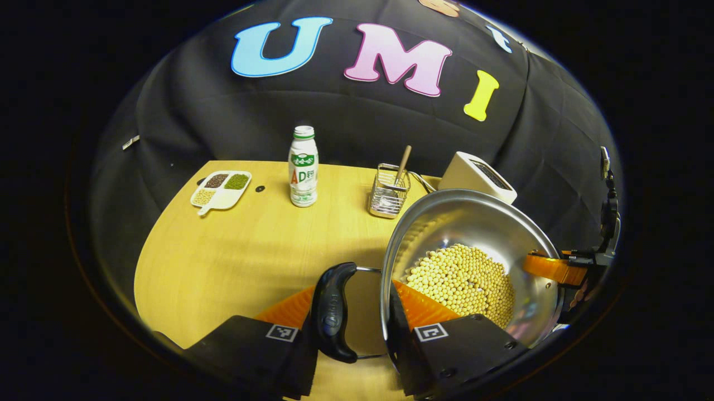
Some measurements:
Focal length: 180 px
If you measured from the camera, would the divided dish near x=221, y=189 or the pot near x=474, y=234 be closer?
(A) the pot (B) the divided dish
(A)
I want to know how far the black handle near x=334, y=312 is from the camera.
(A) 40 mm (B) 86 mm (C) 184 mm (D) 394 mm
(B)
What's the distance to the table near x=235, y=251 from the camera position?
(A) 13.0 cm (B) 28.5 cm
(B)
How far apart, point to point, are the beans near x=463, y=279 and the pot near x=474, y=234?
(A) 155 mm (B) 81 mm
(B)
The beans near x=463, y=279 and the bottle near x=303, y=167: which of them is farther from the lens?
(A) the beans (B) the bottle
(B)
